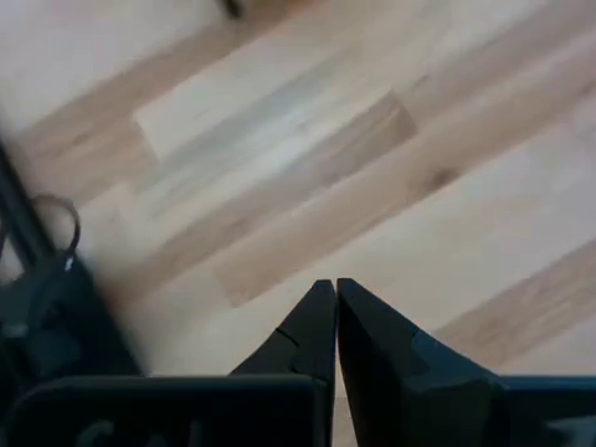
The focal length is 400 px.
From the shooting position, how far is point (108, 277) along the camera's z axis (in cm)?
31.5

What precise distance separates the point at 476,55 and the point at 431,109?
0.055 metres

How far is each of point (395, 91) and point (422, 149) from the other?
50mm

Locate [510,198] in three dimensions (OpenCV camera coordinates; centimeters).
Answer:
(15.9, -1.9, 30.0)

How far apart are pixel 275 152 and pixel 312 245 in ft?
0.254

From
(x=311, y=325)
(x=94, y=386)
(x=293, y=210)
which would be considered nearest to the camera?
(x=94, y=386)

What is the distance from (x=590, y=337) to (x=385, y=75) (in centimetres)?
24.6

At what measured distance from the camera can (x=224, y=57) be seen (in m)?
0.319

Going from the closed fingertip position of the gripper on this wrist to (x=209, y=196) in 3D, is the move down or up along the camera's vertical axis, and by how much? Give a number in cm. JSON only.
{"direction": "up", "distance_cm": 4.1}

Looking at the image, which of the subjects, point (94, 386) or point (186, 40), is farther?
point (186, 40)

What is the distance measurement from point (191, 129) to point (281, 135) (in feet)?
0.233

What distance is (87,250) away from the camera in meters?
0.317

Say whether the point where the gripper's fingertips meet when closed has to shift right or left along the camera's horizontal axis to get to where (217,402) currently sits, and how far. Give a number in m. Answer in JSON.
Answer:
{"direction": "left", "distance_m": 0.017}

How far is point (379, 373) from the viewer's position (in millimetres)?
66

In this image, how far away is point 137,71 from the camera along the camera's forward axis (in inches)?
12.70

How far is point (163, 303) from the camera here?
1.019ft

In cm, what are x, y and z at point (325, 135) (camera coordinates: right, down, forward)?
(2.1, -6.7, 31.1)

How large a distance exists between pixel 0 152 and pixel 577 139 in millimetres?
449

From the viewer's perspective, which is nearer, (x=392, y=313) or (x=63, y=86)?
(x=392, y=313)

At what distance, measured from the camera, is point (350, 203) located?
307 mm

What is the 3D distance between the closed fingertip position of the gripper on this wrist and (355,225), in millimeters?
200

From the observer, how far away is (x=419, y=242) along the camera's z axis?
302mm

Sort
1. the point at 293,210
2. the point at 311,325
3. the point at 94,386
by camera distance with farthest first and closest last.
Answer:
the point at 293,210
the point at 311,325
the point at 94,386

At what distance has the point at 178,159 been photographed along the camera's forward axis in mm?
317

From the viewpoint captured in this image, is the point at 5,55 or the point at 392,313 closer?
the point at 392,313

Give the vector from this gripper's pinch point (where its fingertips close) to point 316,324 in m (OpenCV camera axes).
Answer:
(-0.006, -0.001, -0.033)

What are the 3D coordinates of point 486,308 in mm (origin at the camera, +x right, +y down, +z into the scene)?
(139, 63, 296)
